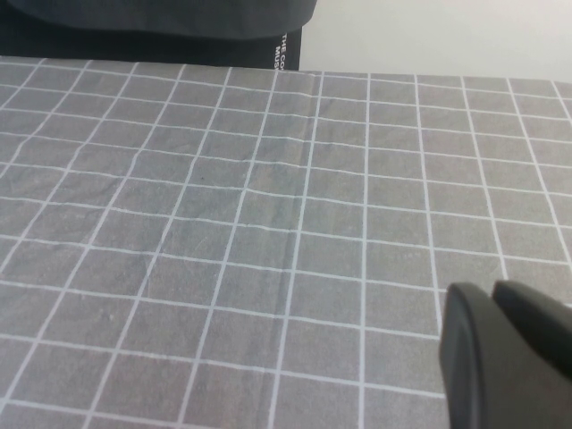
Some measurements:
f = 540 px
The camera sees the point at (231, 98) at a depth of 596 millimeters.
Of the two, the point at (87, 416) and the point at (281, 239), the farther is the point at (281, 239).
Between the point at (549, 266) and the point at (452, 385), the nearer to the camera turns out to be the point at (452, 385).
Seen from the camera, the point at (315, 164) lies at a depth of 514 millimeters.
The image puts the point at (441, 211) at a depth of 474 millimeters.
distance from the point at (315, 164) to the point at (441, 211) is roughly 124 millimeters
